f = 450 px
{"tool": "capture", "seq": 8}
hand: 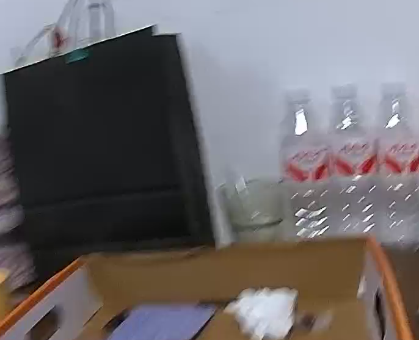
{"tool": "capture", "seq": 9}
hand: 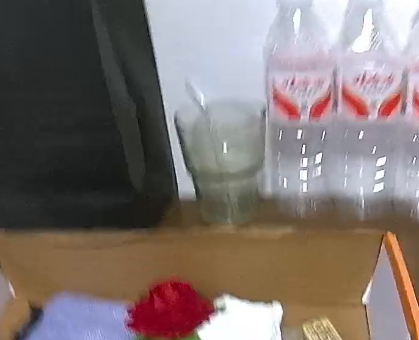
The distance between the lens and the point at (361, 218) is 43.5 cm.
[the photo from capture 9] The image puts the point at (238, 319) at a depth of 28.9 cm.
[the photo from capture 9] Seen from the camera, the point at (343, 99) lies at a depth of 38.4 cm.
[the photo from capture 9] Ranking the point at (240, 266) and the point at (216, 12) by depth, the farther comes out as the point at (216, 12).
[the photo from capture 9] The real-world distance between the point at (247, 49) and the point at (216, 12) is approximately 4.7 cm.
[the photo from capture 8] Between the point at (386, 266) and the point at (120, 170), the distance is 33.9 cm.
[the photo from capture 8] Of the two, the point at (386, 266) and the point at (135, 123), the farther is the point at (135, 123).
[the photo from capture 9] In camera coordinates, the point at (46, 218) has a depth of 42.3 cm.
